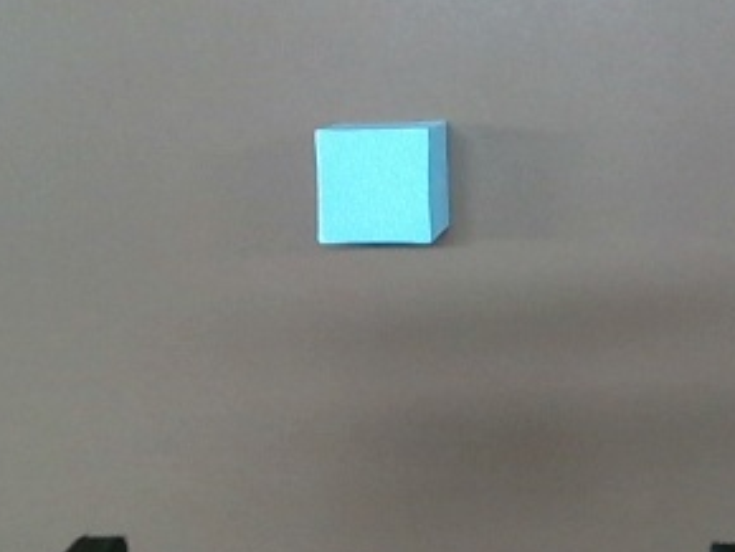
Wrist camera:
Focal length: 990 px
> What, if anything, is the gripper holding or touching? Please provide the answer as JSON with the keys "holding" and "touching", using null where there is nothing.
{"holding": null, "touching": null}
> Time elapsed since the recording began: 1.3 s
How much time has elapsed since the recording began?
The elapsed time since the recording began is 1.3 seconds.
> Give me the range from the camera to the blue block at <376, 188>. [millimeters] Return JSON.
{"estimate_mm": 496}
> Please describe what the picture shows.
The picture shows a single light blue cube resting on a plain greyish-brown surface, with small dark tips visible at the bottom edge near the left and right corners.
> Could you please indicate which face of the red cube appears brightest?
The cube is light blue rather than red, and its large front-facing side appears brightest.
